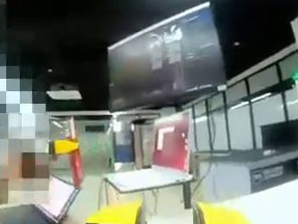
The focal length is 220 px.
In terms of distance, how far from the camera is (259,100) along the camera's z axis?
4.086 meters

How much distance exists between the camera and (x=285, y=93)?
337.8 centimetres

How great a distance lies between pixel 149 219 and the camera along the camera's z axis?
2.267 feet

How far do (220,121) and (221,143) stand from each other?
0.547 metres

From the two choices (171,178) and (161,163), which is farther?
(161,163)

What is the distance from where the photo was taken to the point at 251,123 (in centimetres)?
430.3

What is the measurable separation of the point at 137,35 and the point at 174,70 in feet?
0.955

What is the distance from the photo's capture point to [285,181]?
2.115m

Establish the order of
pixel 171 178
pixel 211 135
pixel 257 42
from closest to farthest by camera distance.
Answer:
pixel 171 178 < pixel 257 42 < pixel 211 135

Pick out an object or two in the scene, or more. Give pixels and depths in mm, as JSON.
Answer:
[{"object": "red pouch", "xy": [74, 161], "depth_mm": 422}]

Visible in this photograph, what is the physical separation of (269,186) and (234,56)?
2486mm

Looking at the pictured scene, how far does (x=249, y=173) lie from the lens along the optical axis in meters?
2.071

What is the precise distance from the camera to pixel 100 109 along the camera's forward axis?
4.894 metres

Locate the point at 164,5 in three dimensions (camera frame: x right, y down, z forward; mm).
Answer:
(164, -1246, 2365)

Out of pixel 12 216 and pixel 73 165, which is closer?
pixel 73 165

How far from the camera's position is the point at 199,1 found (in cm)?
229.5

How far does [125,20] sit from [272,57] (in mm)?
2791

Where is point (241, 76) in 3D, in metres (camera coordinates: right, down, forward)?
(2.039, -0.786, 4.530)
